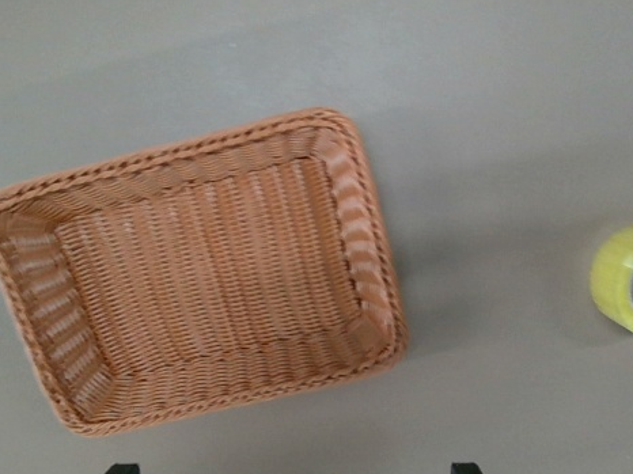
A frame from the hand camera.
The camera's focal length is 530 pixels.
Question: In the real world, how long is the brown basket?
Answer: approx. 13.6 in

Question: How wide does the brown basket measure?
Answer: approx. 9.6 in

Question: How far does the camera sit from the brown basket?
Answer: approx. 20.9 in

